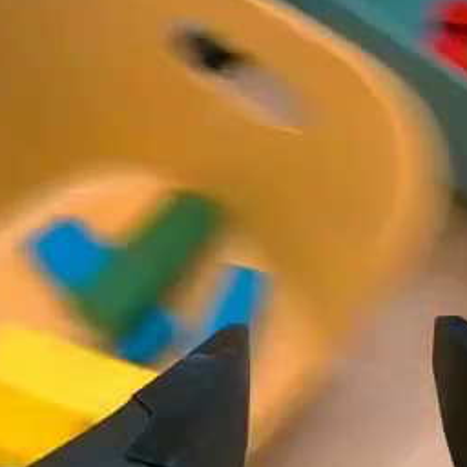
(1) Determine the physical width of the green block near [141, 270]. [cm] Tell me briefly.
Solution: Best guess: 2.5 cm.
(2) how long the green block near [141, 270] in real life
[cm] Answer in a sentence.
Solution: It comes to about 7.1 cm.
(3) Camera distance of the green block near [141, 270] in cm? Answer in a sentence.
Solution: It's roughly 23.5 cm from the lens.
